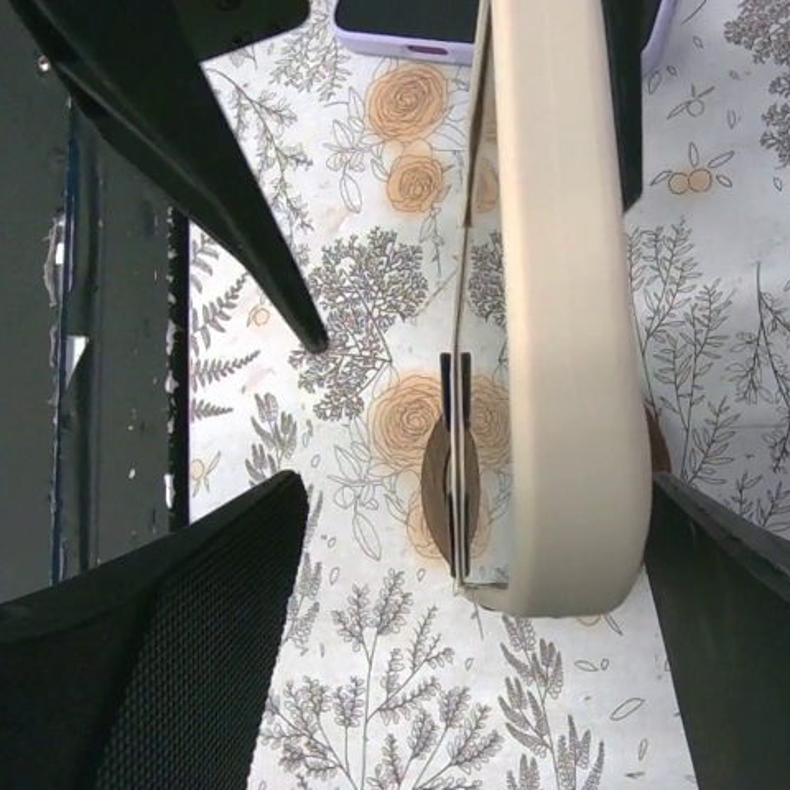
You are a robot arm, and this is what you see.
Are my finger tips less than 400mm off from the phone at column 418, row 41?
Yes.
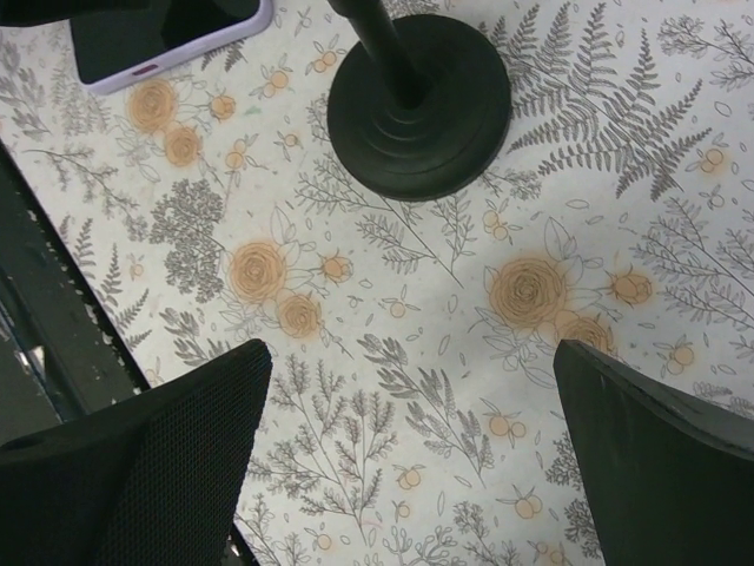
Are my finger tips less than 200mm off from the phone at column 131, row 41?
No.
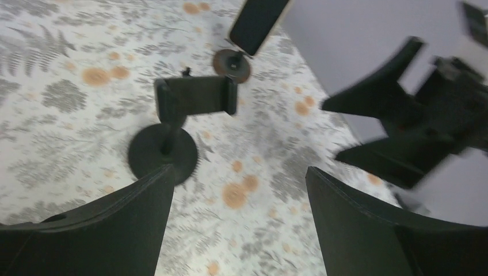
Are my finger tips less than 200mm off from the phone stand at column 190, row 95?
Yes.
